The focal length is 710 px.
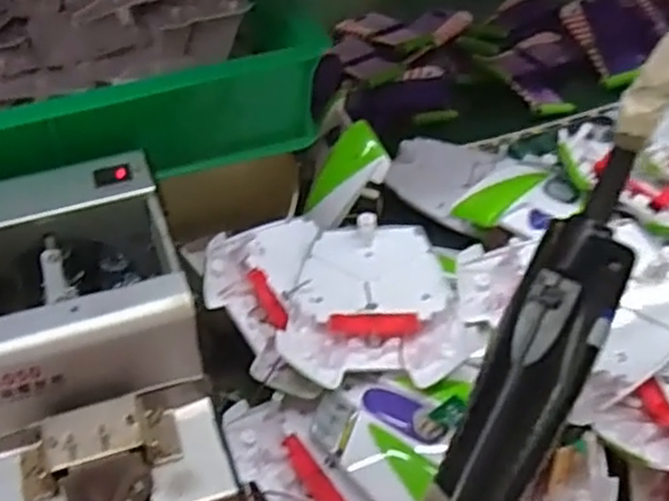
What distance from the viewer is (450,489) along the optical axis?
331mm

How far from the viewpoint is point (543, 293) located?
31.5 centimetres

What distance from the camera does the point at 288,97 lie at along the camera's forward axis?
434 mm

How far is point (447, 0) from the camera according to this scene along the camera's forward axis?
142.8 cm

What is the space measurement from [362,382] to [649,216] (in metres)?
0.205

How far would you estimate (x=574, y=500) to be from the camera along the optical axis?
1.250 ft

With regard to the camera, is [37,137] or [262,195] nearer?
[37,137]

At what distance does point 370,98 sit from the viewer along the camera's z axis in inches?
25.90

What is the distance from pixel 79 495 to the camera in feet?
1.023

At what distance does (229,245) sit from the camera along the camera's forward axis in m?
0.420

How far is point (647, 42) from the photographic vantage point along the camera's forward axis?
0.705 metres

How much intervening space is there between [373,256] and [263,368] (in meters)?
0.096

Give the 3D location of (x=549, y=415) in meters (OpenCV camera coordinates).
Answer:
(0.085, 0.066, 0.323)

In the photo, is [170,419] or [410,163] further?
[410,163]

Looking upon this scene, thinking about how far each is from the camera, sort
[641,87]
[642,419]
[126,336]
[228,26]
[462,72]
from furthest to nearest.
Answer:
[462,72]
[228,26]
[642,419]
[126,336]
[641,87]

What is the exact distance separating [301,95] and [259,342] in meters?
0.152

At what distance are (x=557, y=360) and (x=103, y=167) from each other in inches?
9.41

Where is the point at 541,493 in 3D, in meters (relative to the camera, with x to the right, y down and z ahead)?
(0.094, 0.114, 0.379)

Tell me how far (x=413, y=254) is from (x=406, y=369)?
3.01 inches

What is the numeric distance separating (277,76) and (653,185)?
0.243 meters

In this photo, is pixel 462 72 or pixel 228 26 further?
pixel 462 72

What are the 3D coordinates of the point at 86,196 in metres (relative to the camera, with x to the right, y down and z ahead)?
(-0.133, -0.029, 0.360)

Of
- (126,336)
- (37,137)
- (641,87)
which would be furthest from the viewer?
(37,137)
